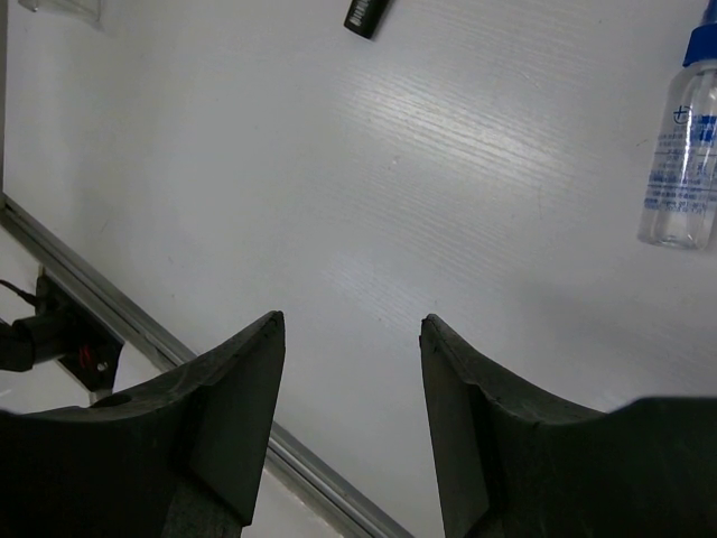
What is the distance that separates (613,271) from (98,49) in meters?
0.555

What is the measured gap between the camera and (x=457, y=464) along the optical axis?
0.087 meters

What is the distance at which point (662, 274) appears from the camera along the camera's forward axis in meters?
0.247

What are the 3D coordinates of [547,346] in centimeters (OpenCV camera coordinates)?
(11.7, 5.3, 28.7)

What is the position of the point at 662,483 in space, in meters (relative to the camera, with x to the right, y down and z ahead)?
(0.022, 0.016, 0.032)

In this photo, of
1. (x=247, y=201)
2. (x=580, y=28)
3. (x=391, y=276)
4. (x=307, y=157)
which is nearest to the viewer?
(x=580, y=28)

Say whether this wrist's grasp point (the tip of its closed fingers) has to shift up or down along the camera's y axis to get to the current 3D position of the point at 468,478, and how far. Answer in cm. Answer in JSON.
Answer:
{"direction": "down", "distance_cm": 1.9}

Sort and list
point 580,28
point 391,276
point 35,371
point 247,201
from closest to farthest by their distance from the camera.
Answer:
point 580,28, point 391,276, point 247,201, point 35,371

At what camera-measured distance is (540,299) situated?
0.284 metres

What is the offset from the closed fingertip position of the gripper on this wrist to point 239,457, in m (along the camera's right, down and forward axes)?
(-0.024, 0.025, -0.049)

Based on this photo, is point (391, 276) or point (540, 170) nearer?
point (540, 170)

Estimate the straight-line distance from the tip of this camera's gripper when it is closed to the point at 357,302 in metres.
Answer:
0.208

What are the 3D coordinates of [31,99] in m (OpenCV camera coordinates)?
(-0.444, -0.219, 0.573)

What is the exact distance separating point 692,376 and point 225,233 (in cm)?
37.9

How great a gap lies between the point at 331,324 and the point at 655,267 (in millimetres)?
238

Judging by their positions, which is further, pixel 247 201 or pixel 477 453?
pixel 247 201

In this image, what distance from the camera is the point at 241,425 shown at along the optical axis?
3.99 inches

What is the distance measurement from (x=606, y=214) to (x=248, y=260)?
0.299 m

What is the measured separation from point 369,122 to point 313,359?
8.12 inches

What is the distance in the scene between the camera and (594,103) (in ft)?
0.826

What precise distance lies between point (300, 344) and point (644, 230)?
279 mm

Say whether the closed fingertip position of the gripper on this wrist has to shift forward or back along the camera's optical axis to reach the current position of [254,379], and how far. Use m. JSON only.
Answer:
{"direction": "back", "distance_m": 0.037}

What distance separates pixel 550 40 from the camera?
25.8 cm

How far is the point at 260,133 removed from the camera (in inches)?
15.04

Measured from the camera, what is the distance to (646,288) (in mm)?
252

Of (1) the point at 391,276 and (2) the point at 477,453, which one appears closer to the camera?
(2) the point at 477,453

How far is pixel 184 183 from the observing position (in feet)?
1.454
